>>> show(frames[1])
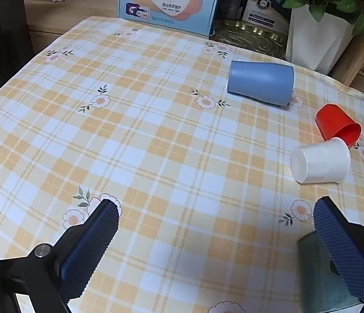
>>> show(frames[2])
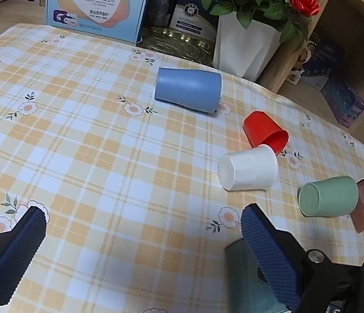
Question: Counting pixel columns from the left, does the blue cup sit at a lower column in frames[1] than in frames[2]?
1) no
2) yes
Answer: 1)

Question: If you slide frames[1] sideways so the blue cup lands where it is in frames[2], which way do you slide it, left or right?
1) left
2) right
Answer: 1)

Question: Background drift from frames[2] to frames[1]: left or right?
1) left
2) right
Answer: 2)

